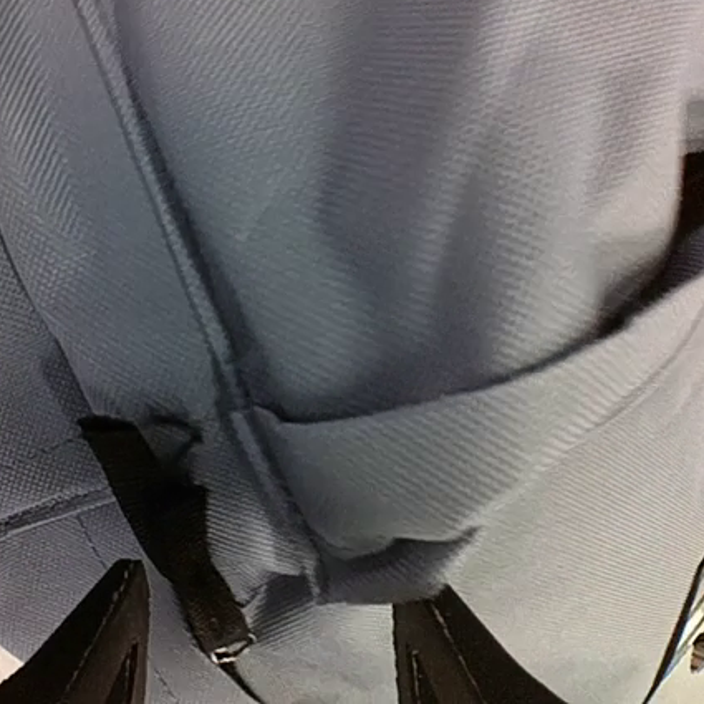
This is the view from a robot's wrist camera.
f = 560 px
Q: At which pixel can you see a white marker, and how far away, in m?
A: The camera can't see the white marker from here.
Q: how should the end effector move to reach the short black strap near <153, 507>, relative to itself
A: Move 0.025 meters to the left, 0.005 meters up and 0.013 meters forward.
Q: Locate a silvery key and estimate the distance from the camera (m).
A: I can't tell, because I don't see any silvery key.
